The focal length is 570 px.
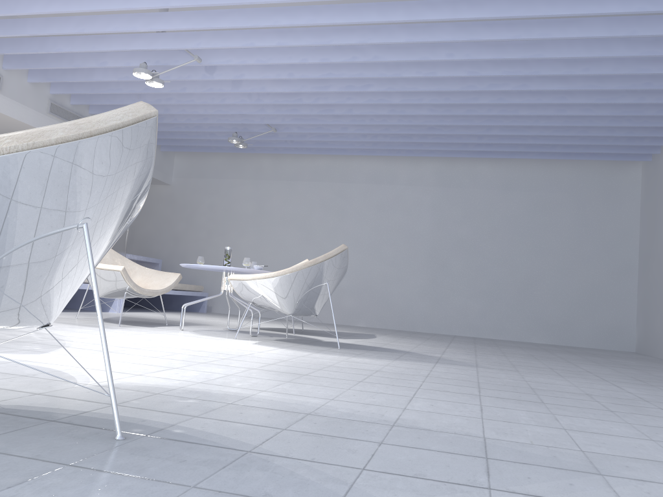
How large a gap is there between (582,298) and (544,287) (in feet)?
1.64

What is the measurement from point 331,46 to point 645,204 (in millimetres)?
4887

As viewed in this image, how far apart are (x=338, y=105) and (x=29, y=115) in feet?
11.3

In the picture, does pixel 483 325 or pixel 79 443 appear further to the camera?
pixel 483 325

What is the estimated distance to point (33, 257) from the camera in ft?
4.08

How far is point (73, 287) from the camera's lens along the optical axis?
1.48 meters

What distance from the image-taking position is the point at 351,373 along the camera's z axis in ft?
9.08

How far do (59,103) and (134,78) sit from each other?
1.43m

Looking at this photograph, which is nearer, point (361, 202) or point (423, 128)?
point (423, 128)

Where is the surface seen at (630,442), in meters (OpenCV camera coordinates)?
(0.87, 0.57, 1.67)

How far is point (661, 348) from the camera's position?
6.52 meters

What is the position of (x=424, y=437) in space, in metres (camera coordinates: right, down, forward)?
(0.24, 0.50, 1.51)

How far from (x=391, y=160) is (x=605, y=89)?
3726mm

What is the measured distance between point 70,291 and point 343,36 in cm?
384

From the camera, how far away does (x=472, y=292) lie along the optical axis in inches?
319

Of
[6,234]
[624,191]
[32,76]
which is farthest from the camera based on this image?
[624,191]

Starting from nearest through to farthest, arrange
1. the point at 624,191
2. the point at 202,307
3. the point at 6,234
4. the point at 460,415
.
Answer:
1. the point at 6,234
2. the point at 460,415
3. the point at 624,191
4. the point at 202,307

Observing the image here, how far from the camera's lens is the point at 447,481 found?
1.15 metres

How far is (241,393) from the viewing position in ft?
6.41

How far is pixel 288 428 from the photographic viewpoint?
1.49 metres

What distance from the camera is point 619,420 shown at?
2050 millimetres

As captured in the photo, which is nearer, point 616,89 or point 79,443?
point 79,443

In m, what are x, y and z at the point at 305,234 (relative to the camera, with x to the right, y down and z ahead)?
(-0.39, -0.21, 8.78)
